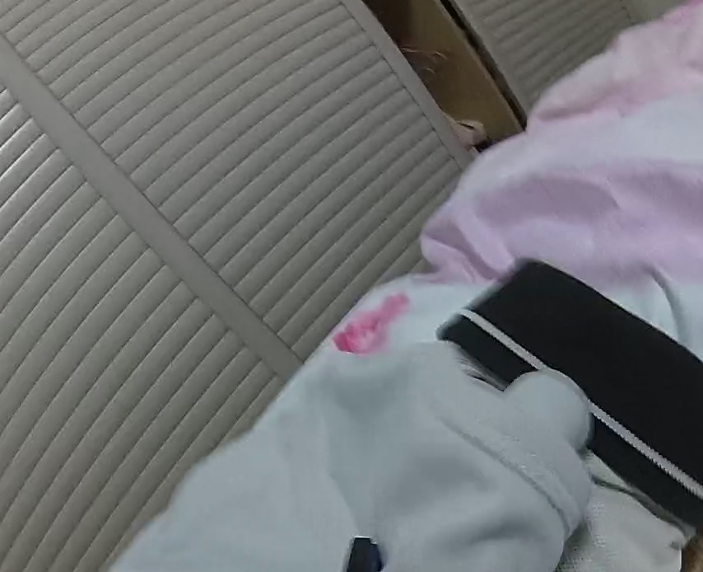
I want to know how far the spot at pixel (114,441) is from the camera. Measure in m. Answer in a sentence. The camera sees the spot at pixel (114,441) at a depth of 0.767 meters.
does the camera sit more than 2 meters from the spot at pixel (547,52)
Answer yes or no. no
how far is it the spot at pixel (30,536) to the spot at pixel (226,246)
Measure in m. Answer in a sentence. A string stretched from the spot at pixel (30,536) to the spot at pixel (226,246) would measure 0.613 meters.
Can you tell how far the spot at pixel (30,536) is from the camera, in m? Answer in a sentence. Relative to the camera, the spot at pixel (30,536) sits at a depth of 0.668 meters.
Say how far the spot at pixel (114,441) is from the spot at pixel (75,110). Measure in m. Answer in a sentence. The Euclidean distance from the spot at pixel (114,441) to the spot at pixel (75,110) measures 0.567 meters.
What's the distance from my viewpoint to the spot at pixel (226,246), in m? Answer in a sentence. Looking through the camera, the spot at pixel (226,246) is about 0.887 meters away.
